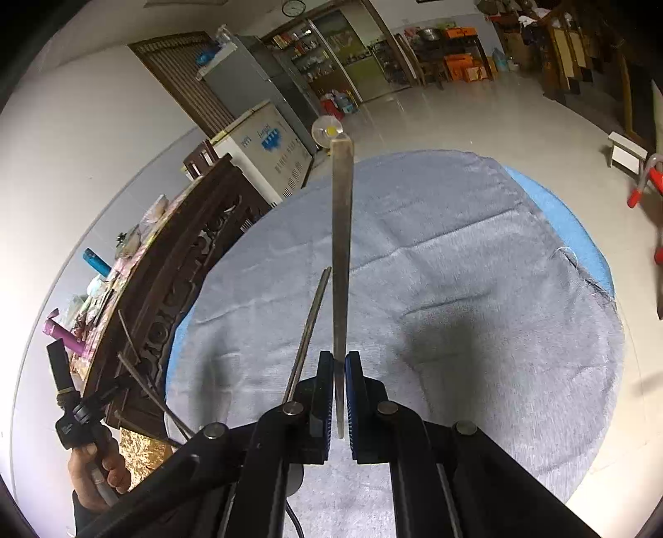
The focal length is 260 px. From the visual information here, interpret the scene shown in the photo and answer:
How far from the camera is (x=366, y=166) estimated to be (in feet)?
1.920

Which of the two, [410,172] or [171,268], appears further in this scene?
[171,268]

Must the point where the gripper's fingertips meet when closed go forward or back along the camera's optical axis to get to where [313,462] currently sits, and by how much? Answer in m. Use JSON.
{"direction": "back", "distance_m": 0.063}

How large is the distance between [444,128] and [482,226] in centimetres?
210.4

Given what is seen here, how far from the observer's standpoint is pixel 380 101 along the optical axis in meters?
3.065

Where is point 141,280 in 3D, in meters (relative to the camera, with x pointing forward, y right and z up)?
(0.500, -0.486, 0.028)

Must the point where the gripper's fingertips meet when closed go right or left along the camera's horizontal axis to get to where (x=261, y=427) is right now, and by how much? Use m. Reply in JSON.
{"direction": "left", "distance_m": 0.024}

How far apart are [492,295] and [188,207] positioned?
79.3 centimetres

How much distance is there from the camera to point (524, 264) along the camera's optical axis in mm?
255

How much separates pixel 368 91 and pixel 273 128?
9.986 feet

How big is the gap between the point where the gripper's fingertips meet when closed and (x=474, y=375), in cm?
17.8

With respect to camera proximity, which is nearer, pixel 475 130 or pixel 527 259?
pixel 527 259

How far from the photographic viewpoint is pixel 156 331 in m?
0.529

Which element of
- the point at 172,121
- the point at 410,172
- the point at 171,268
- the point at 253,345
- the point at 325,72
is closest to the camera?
the point at 253,345

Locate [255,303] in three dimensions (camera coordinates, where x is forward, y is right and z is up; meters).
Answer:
(0.475, -0.156, -0.024)

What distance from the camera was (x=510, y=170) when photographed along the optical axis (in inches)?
13.61

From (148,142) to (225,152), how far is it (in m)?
0.753

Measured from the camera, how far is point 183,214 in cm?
63.7

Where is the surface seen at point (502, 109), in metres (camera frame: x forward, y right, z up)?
(1.556, 1.594, 1.746)

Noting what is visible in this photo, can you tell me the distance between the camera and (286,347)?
37.4cm

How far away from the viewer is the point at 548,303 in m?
0.213

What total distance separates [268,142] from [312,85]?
8.358 ft

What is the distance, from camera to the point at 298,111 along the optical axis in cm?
231.2

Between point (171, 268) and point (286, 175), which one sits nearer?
point (171, 268)

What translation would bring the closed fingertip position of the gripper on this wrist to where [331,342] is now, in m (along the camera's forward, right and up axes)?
(0.209, -0.006, -0.033)

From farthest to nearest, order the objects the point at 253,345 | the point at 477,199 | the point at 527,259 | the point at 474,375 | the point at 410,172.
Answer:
the point at 410,172 → the point at 253,345 → the point at 477,199 → the point at 527,259 → the point at 474,375

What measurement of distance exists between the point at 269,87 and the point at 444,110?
1.821m
